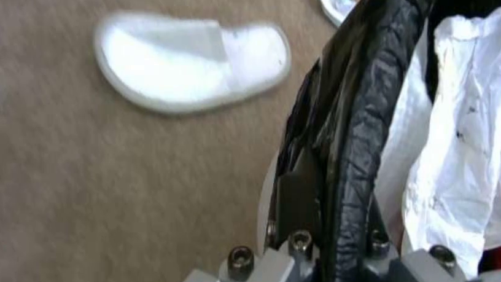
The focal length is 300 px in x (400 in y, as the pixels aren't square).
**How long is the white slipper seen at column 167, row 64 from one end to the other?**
Best guess, 25.4 centimeters.

